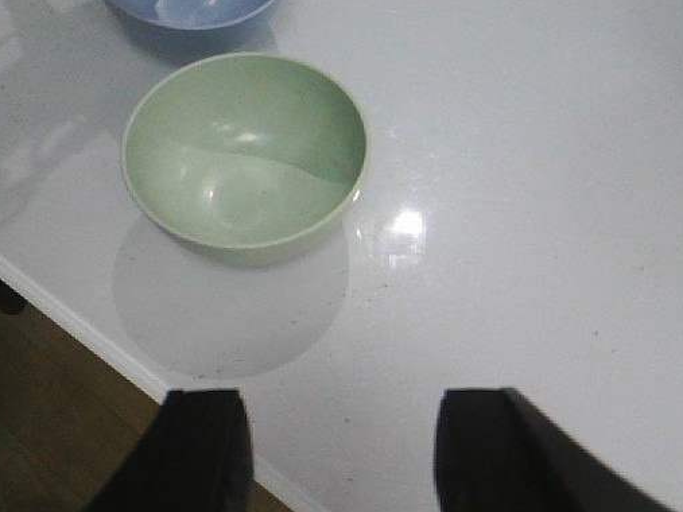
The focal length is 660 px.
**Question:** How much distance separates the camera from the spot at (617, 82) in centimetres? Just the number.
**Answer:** 46.9

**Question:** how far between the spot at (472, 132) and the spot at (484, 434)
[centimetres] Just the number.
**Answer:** 36.7

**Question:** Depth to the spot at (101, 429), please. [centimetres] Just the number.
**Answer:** 109.7

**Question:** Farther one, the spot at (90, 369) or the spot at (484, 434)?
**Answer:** spot at (90, 369)

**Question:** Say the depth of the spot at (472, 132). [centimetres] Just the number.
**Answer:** 44.3

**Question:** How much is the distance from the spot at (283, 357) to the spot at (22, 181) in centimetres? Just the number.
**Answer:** 20.3

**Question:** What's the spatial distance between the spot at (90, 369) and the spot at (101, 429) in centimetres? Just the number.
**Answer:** 10.9

